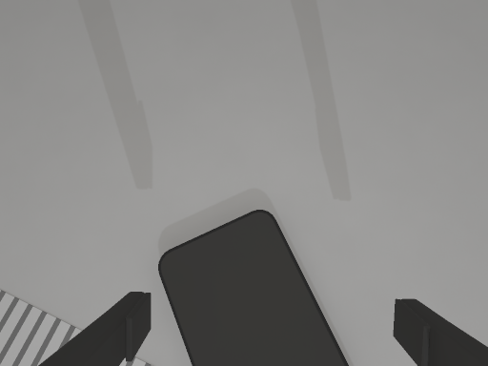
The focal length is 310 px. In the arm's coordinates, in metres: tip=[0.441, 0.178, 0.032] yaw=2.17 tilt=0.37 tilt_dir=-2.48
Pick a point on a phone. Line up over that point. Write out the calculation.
Phone: at (246, 298)
Going straight down, the gripper lands at: (268, 306)
Gap right in the image ≈ -0.011 m
Gap up in the image ≈ 0.004 m
Image right, in the arm's axes = (cos(yaw), sin(yaw)) = (cos(2.17), sin(2.17)) = (-0.564, 0.826)
Image up, in the arm's axes = (-sin(yaw), cos(yaw)) = (-0.826, -0.564)
Move = gap right * image right + gap up * image up = -0.011 * (-0.564, 0.826) + 0.004 * (-0.826, -0.564) = (0.003, -0.011) m
Target = tip + move = (0.441, 0.178) + (0.003, -0.011) = (0.444, 0.167) m
Distance to move = sqrt(0.003^2 + (-0.011)^2) = 0.011 m
Lined up before the move (within 0.02 m)? 0.011 < 0.02, so yes
